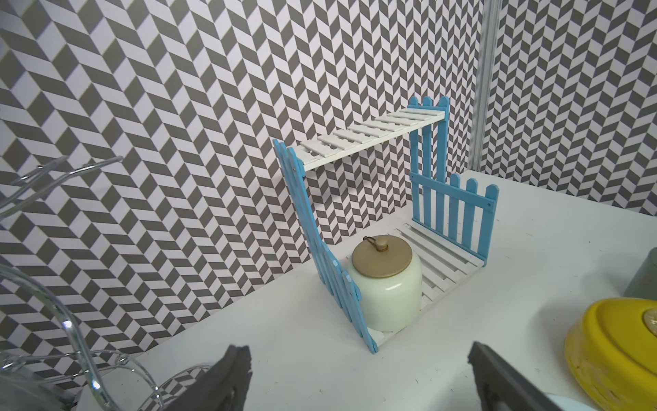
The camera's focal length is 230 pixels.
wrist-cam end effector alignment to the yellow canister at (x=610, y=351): right: 11.4 inches and down: 5.7 inches
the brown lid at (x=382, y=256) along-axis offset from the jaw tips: 9.7 inches
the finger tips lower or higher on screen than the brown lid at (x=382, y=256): lower
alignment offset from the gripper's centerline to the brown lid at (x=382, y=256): right: 2.2 inches and down: 5.0 inches
